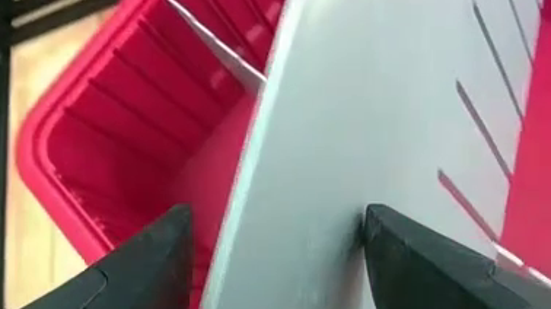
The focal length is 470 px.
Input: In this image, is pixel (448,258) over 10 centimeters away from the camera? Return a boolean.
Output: false
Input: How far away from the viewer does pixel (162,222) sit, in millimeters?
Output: 92 millimeters
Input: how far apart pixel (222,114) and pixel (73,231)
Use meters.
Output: 0.236 meters
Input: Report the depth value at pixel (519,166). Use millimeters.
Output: 445 millimeters
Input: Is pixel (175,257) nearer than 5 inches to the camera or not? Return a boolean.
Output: true
